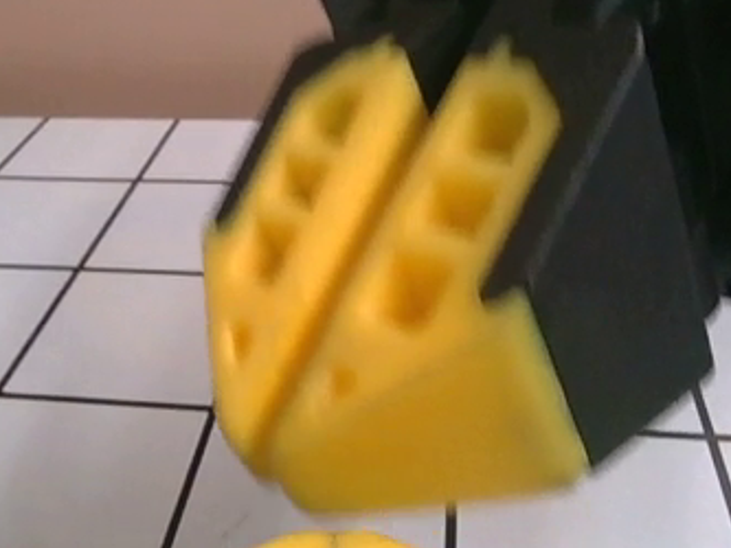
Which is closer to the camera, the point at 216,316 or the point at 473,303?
the point at 473,303

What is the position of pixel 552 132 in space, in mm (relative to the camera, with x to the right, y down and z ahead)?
(23, -17, 107)

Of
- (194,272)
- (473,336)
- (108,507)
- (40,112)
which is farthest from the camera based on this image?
(40,112)

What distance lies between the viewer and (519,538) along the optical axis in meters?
0.31

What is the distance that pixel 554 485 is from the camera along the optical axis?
11.5cm

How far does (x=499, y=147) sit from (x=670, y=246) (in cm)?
2.7

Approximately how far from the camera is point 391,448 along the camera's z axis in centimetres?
10.9

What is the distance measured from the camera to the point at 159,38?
0.65m

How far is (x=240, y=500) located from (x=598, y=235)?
248 millimetres

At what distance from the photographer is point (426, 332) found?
4.12 inches

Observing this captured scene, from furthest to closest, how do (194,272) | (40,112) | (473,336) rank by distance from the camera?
(40,112), (194,272), (473,336)

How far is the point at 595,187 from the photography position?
0.10 m

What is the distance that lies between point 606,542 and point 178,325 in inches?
8.50

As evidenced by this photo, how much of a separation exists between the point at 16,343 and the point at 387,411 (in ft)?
1.13

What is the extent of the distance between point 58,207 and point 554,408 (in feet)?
1.52

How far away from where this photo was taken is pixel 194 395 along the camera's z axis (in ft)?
1.23

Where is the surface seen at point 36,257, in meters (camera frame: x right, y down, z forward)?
(-0.182, -0.009, 0.469)

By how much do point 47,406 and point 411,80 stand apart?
0.965 feet

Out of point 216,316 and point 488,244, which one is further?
point 216,316

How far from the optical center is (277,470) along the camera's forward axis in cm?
11.2

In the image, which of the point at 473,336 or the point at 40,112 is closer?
the point at 473,336

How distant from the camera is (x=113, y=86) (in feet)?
2.20

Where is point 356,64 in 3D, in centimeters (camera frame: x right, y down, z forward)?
(-0.1, -3.2, 13.4)
